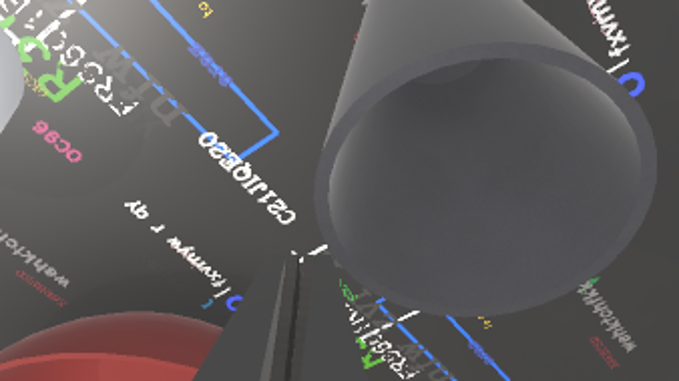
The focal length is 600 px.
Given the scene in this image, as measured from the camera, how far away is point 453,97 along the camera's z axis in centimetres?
20.3

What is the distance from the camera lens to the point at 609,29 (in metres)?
0.20

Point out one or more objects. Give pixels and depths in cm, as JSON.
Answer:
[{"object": "cup", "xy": [477, 149], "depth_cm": 17.9}]

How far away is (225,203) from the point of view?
251mm

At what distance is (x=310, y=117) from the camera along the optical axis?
0.23 metres

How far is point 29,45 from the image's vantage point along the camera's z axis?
8.35 inches

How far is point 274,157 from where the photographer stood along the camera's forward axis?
0.775 feet

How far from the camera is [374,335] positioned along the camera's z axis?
295 mm

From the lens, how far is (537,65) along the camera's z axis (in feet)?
0.54
